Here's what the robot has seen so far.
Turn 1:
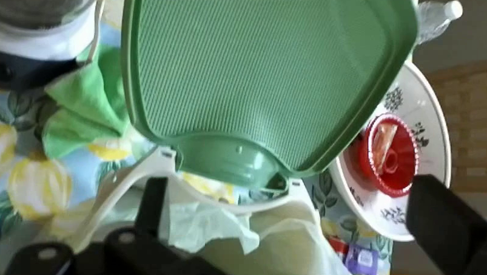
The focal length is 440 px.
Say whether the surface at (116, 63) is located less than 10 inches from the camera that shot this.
no
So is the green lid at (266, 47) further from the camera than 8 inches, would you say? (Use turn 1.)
yes
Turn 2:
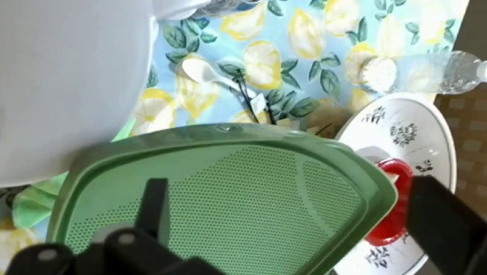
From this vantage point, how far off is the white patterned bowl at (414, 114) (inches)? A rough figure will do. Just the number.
31
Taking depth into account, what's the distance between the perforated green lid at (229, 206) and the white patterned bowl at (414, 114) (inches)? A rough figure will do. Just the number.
22
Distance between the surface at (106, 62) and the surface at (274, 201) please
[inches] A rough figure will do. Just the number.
7
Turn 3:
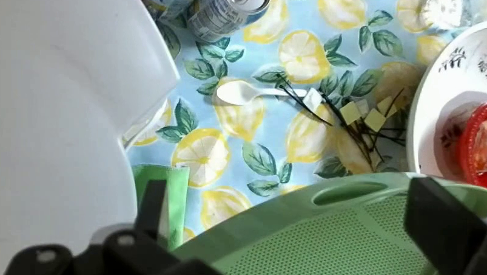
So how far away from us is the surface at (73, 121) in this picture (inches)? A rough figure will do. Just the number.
8
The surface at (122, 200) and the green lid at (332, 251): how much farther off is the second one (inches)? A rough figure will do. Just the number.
3
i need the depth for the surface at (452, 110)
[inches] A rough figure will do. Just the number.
27
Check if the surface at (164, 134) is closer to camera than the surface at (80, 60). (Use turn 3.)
no
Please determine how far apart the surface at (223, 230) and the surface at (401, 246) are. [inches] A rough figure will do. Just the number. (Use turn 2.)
23
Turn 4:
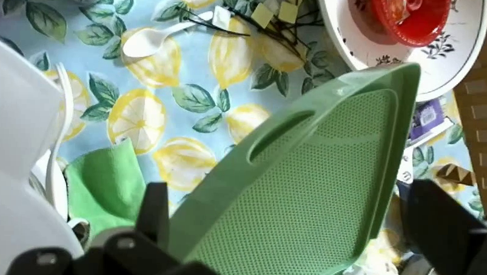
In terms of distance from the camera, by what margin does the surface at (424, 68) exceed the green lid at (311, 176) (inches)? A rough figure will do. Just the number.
15
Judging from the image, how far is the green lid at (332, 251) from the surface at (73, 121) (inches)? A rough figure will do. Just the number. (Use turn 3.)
8
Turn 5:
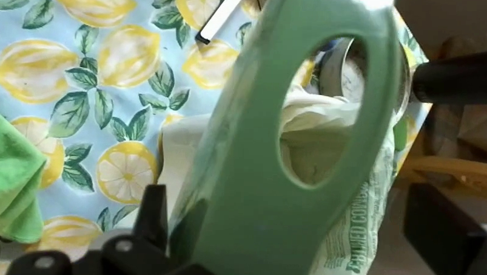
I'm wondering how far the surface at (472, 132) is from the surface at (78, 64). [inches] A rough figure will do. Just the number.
52
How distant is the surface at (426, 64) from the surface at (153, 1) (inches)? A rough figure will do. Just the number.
21
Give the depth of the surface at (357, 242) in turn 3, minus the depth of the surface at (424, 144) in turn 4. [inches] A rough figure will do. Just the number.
-17
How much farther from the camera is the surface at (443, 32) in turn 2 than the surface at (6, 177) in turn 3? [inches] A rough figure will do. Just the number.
28
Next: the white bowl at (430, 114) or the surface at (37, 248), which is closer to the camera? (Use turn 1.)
surface at (37, 248)
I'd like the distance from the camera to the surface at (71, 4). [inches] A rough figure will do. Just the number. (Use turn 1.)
18
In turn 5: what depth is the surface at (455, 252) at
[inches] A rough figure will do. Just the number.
5
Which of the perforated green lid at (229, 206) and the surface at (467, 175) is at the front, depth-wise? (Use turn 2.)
perforated green lid at (229, 206)
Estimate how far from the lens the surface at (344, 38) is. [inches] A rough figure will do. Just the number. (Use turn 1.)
16
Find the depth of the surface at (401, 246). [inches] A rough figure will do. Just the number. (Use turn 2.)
32
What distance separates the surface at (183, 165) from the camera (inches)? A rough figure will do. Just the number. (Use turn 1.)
14
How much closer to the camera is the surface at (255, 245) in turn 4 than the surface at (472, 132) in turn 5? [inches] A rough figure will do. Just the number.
45
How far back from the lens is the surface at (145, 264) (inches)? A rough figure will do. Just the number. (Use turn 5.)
4
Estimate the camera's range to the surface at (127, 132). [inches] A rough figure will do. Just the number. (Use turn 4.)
20
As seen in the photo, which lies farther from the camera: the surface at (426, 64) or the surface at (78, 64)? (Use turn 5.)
surface at (426, 64)
